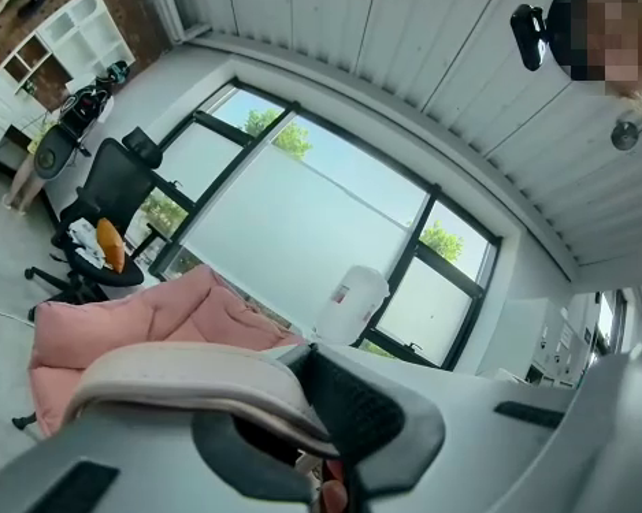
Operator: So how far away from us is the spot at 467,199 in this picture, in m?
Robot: 1.89 meters
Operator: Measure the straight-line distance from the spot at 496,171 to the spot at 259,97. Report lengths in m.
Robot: 2.78 meters
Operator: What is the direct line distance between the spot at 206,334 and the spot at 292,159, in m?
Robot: 1.76 meters
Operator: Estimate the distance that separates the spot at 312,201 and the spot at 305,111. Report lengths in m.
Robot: 1.14 meters
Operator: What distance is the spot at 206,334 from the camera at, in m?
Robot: 0.79 meters
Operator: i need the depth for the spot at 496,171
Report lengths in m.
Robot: 1.66 meters
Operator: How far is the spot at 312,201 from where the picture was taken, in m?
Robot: 1.89 meters
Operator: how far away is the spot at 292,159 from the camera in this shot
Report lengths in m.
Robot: 1.95 meters
